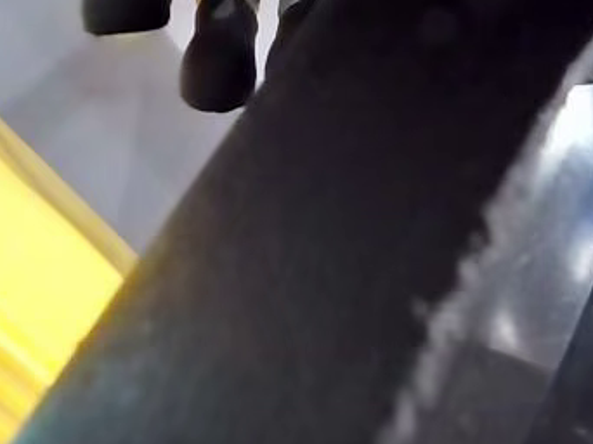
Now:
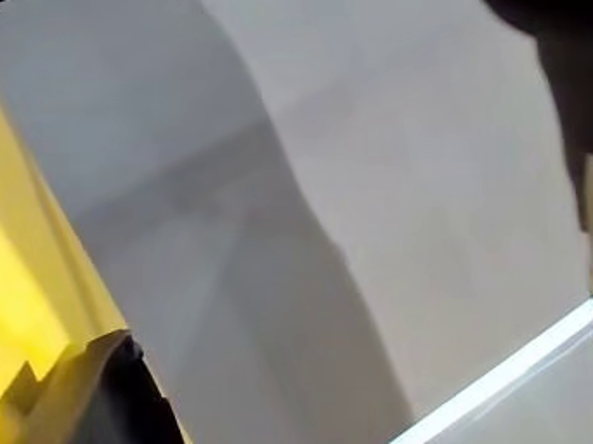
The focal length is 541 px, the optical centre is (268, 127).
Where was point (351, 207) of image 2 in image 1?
hidden
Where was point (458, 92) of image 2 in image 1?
out of view
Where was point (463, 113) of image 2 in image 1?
out of view
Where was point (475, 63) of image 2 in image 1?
out of view
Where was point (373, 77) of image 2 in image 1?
out of view
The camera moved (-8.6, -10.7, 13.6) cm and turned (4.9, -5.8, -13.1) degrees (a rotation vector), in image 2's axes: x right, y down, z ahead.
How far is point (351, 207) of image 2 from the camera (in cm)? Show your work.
Same point in image 1: hidden, so can't triangulate
Depth ≈ 78.9 cm
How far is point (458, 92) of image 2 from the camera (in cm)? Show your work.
Same point in image 1: out of view, so can't triangulate
Depth ≈ 81.4 cm
